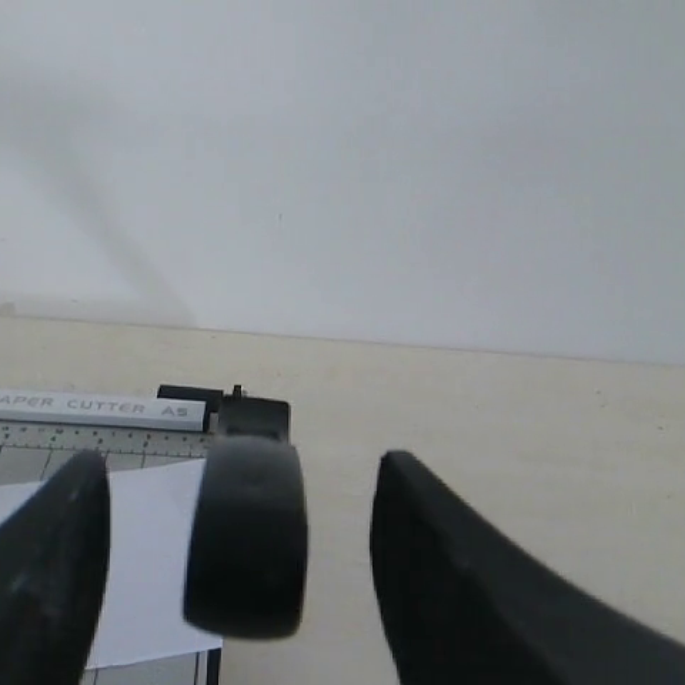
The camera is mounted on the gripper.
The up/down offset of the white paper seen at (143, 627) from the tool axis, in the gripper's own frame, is 0.16 meters down.
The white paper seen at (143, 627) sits 0.21 meters from the gripper's fingertips.
